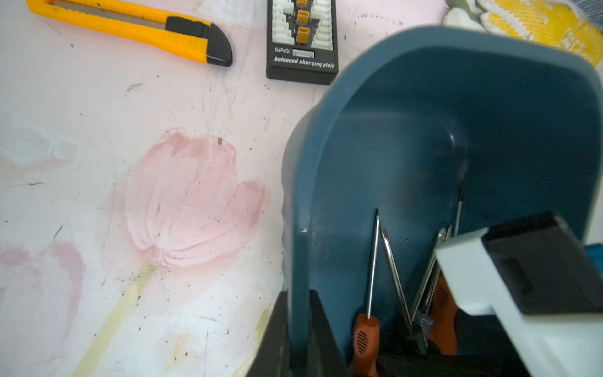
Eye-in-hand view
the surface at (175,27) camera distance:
17.9 centimeters
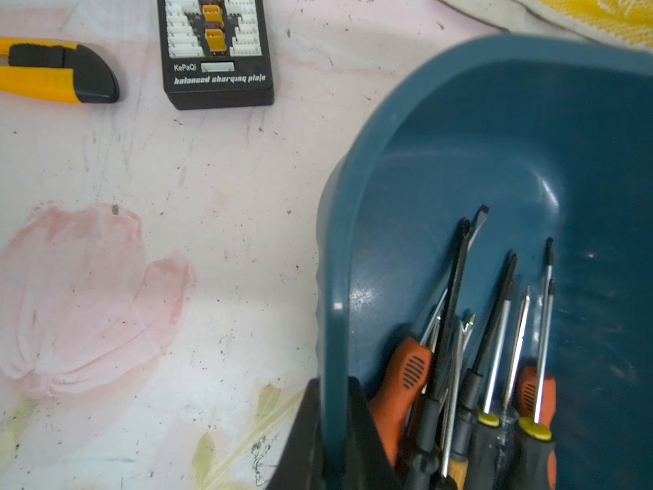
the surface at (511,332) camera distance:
16.4 centimeters
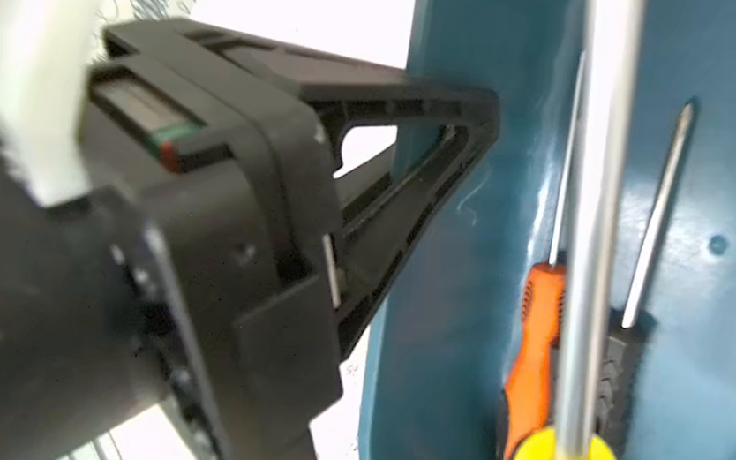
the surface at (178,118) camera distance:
9.9 centimeters
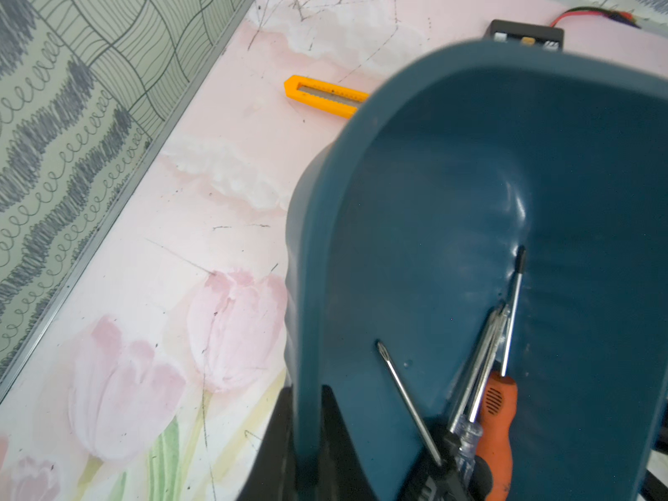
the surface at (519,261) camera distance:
17.1 centimeters
